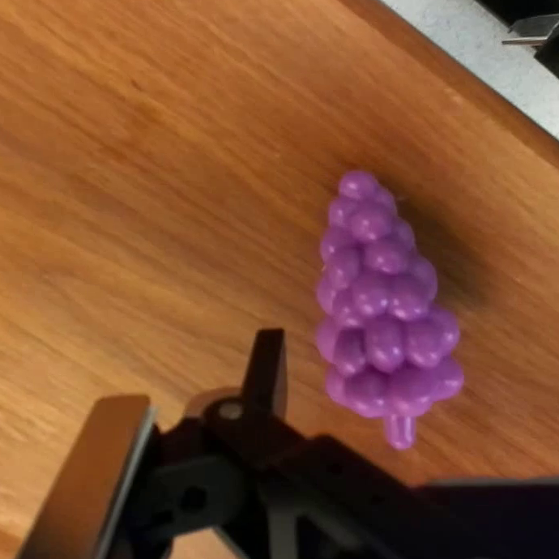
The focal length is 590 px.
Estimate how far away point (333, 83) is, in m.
0.18
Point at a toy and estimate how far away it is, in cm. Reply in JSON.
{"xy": [387, 333], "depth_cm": 16.1}
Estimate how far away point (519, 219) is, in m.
0.19
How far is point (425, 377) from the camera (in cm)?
16.1
